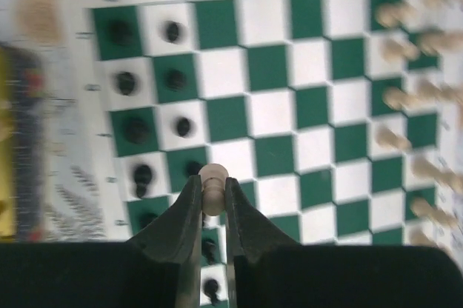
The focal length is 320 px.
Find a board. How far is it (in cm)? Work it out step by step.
Location: (275, 102)
Edge pixels: (80, 110), (448, 104)
Size in the image = √((448 − 80)² + (110 − 104)²) = 368 px
Physical size ≈ 32.6 cm
Distance = focal length × physical size / size in the image = 320 × 32.6 / 368 = 28.3 cm
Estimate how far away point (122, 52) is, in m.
0.235
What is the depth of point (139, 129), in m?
0.247
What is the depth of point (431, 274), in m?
0.032
